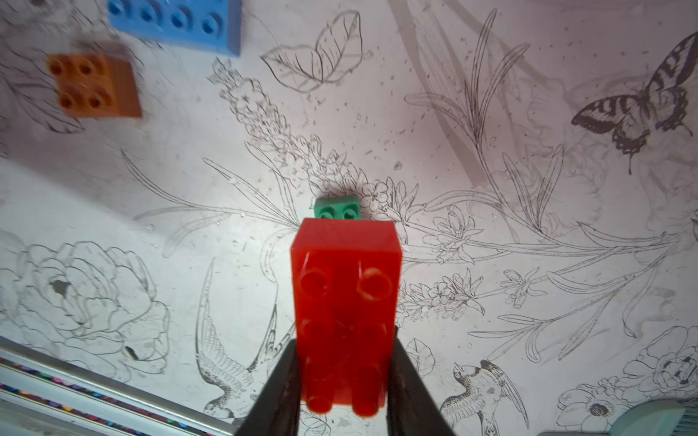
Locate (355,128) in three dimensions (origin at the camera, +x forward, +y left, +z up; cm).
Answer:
(17.1, -0.8, 5.5)

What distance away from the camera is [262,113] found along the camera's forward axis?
6.58 inches

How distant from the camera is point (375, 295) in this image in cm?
7.1

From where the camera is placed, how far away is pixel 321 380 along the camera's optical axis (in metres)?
0.083

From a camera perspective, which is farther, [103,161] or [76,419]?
[76,419]

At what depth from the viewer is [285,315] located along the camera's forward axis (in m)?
0.214

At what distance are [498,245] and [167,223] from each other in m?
0.263

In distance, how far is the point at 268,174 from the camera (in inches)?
7.04

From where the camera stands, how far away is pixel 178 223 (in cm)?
18.8

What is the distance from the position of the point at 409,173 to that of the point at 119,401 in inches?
13.18

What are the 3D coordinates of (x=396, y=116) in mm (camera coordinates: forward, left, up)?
(170, -37, 62)

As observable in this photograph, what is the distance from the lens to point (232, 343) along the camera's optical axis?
221 millimetres

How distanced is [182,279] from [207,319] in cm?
4.0

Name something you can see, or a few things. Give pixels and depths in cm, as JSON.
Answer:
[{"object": "red brick", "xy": [345, 287], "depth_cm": 7.2}]

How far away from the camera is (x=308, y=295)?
0.072 m

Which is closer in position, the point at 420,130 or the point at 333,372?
the point at 333,372

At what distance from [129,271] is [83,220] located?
0.156 feet

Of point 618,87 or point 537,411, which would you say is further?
point 537,411
